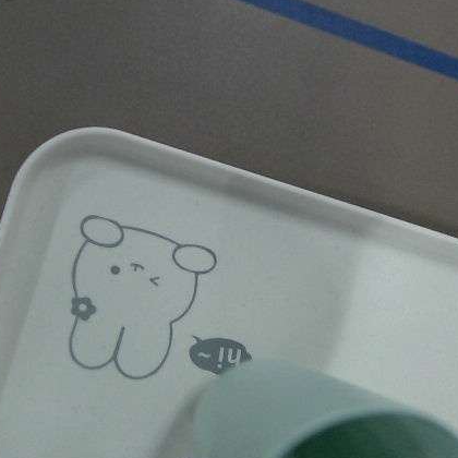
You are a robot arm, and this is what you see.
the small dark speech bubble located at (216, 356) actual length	2.6 cm
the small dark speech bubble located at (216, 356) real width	1.5 cm
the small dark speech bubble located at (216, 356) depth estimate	21.2 cm
